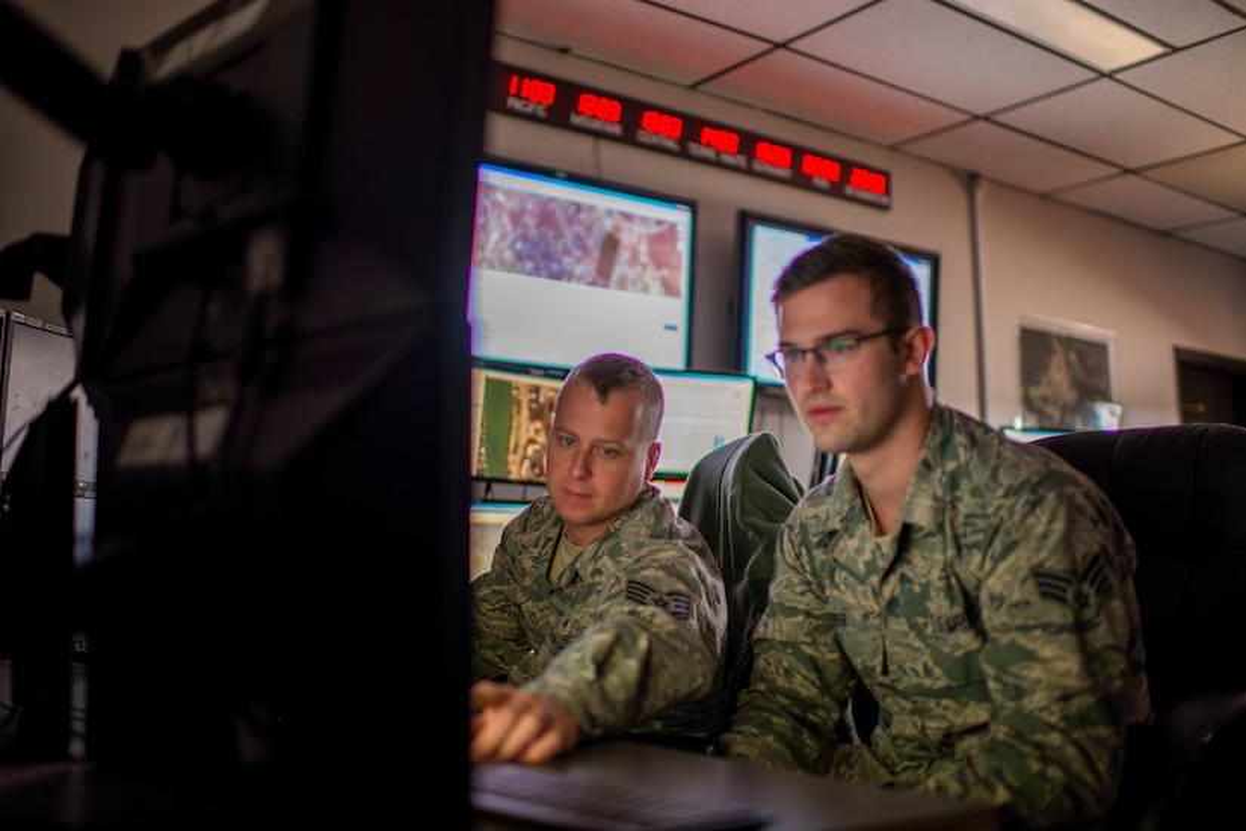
The distance from the camera to the office chair at <740, 534> is 2.12 meters.
The eyeglasses at <823, 352> is at a depth of 1.83 meters.
The surface at <926, 526> has a depth from the camera of 1.76 meters.
Measured point to point, the surface at <926, 526> and the surface at <231, 361> are 0.87 meters apart.
The surface at <431, 609> is at a depth of 1.21 meters.
The straight-line distance between the office chair at <740, 534> and the eyeglasses at <823, 352> is 0.39 meters.
